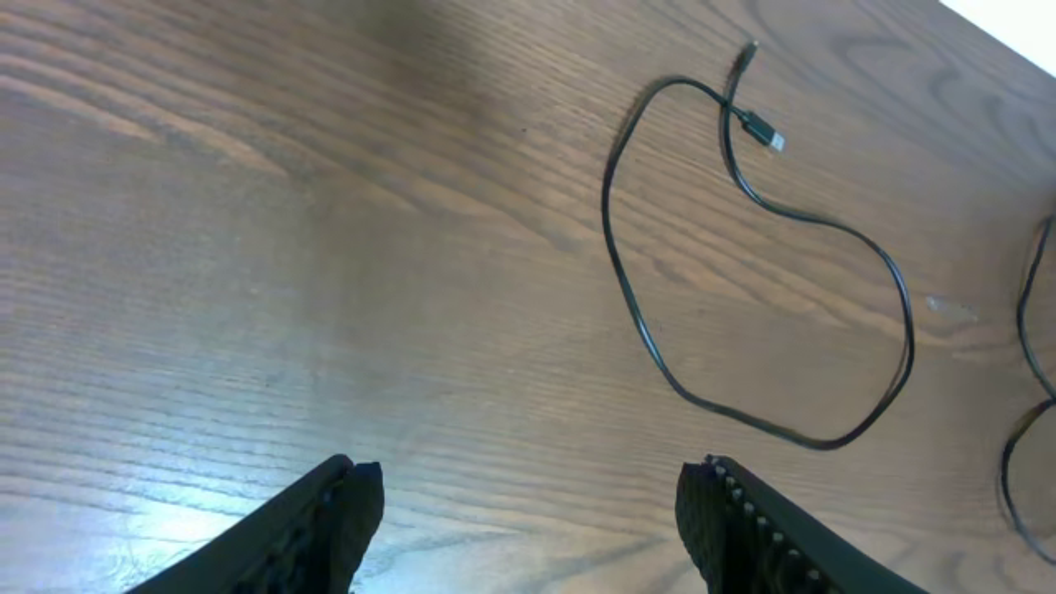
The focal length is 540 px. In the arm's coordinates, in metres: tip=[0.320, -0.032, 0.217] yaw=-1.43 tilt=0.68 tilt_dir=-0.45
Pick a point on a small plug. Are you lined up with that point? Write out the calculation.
Small plug: pixel (774, 139)
Spot straight below the gripper: (365, 389)
Offset right in the picture: about 0.309 m
Offset up in the picture: about 0.193 m
Picture right, in the arm's axes = (cos(yaw), sin(yaw)) = (cos(-1.43), sin(-1.43)) = (0.140, -0.990)
Picture up, in the arm's axes = (-sin(yaw), cos(yaw)) = (0.990, 0.140)
Move = offset right * picture right + offset up * picture up = 0.309 * (0.140, -0.990) + 0.193 * (0.990, 0.140) = (0.234, -0.279) m
Target = tip + move = (0.320, -0.032) + (0.234, -0.279) = (0.554, -0.311) m
Length of the move = sqrt(0.234^2 + (-0.279)^2) = 0.364 m
Lined up (within 0.02 m)? 0.364 >= 0.02, so no
